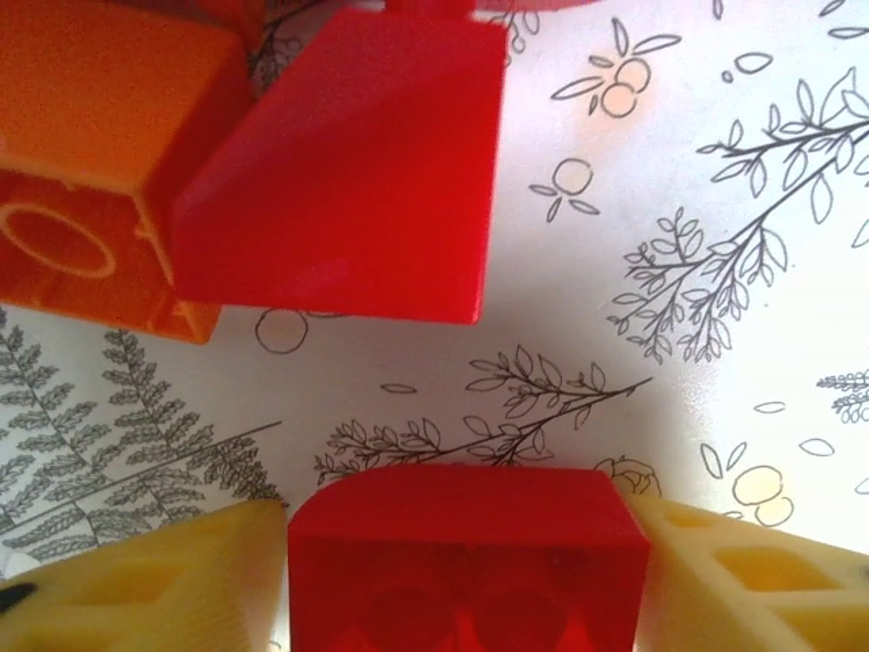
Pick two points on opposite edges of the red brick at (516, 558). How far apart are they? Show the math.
True span: about 4.7 cm
Edge pixels: (289, 558), (648, 558)
Apparent span = 648 - 289 = 359 px
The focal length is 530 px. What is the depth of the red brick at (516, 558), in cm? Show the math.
Distance = focal length * true span / apparent span = 530 * 4.7 / 359 = 6.9 cm
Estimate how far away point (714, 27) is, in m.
0.08
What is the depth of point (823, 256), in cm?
8.4
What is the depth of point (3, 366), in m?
0.09
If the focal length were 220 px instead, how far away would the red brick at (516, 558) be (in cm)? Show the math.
Distance = focal length * true span / apparent span = 220 * 4.7 / 359 = 2.9 cm
